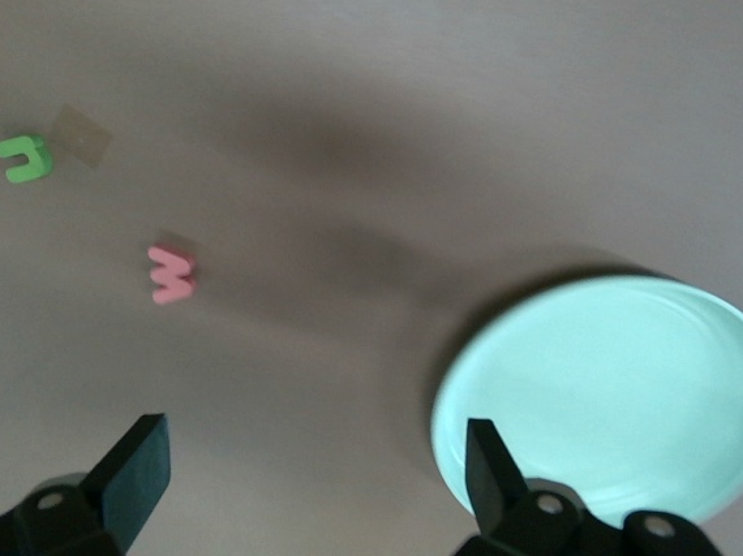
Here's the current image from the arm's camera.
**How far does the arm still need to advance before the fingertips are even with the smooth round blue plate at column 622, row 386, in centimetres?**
14.0 centimetres.

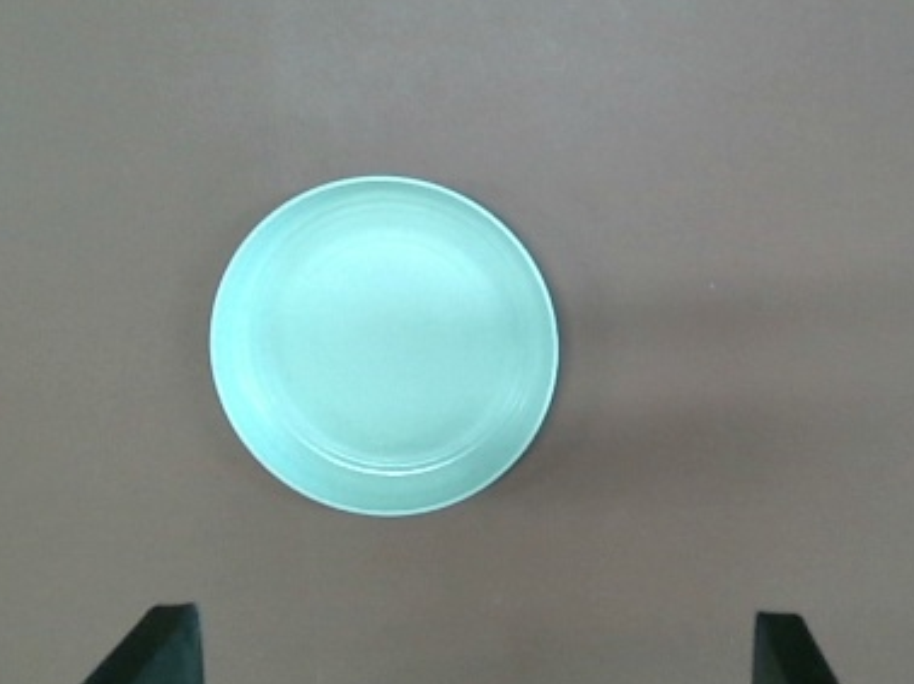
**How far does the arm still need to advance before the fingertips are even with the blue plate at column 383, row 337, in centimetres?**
39.2 centimetres.

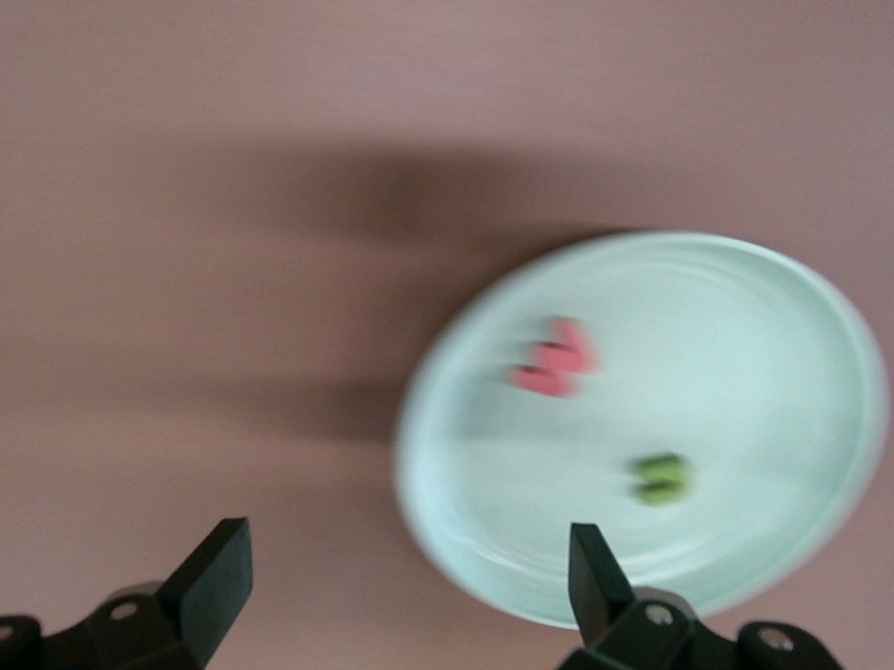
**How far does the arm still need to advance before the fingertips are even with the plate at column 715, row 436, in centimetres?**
8.4 centimetres.

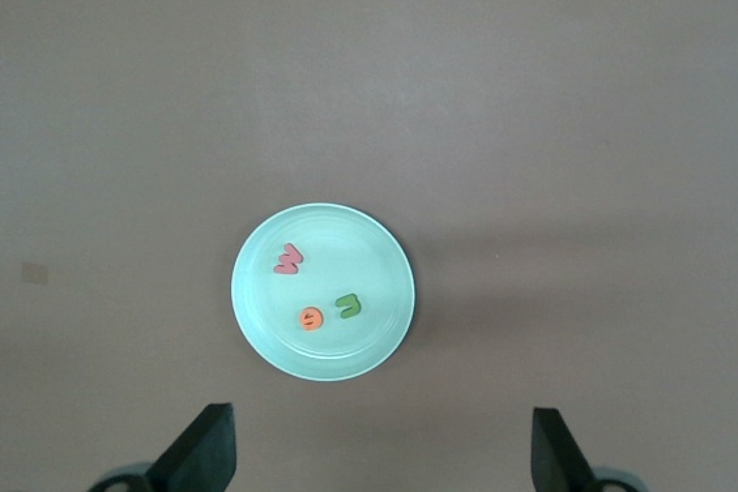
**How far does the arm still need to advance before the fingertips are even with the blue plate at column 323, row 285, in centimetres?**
40.0 centimetres.

